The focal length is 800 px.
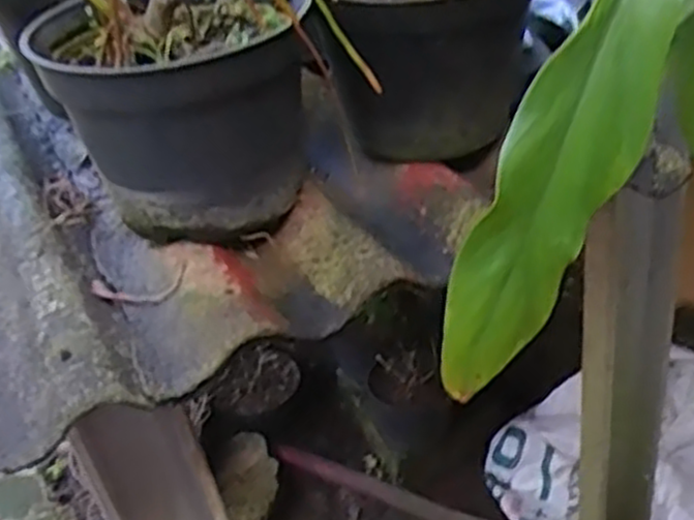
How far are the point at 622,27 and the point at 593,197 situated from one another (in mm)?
46

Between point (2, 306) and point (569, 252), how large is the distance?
1.094 ft

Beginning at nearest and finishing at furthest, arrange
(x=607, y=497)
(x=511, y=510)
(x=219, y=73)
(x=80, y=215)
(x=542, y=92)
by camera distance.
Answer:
(x=542, y=92) < (x=219, y=73) < (x=80, y=215) < (x=607, y=497) < (x=511, y=510)

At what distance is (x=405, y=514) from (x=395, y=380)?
0.632ft

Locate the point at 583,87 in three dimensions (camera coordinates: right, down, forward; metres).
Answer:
(0.065, -0.047, 0.220)

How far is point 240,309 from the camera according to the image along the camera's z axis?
0.397 m

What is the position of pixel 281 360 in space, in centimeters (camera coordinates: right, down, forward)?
(-10.0, 15.4, 122.8)

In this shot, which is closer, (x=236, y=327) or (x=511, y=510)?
(x=236, y=327)

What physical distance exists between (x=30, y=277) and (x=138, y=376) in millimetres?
114

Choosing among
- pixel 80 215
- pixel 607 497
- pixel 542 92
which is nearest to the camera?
pixel 542 92

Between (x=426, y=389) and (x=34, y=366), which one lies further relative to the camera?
(x=426, y=389)

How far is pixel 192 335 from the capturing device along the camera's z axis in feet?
1.311

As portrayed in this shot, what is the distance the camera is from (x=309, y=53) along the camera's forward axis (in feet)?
1.373

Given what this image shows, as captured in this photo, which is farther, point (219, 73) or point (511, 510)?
point (511, 510)

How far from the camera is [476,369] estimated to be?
26.0cm

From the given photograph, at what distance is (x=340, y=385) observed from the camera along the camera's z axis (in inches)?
50.05

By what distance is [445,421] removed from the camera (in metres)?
1.205

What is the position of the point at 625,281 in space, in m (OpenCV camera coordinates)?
(0.241, 0.019, 0.692)

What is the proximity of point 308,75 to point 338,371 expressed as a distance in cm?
87.0

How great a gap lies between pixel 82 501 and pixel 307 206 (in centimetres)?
83.0

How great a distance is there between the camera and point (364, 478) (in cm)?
117.4

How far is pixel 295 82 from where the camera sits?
0.433 metres

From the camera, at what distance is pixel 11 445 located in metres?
0.366
